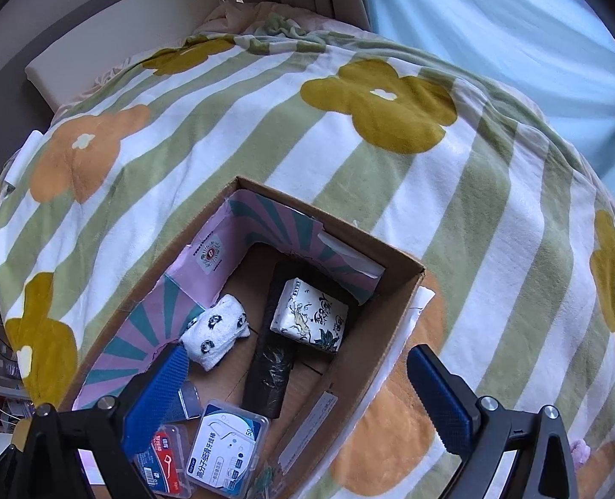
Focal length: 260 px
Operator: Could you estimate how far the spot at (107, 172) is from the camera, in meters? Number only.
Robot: 0.301
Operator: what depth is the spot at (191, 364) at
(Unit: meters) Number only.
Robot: 0.223
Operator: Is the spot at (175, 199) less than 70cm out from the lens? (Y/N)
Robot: Y
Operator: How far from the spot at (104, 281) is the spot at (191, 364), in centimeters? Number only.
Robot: 16.9
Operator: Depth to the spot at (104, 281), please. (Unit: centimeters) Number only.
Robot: 25.9
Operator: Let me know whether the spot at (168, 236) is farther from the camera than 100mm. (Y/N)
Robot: Y
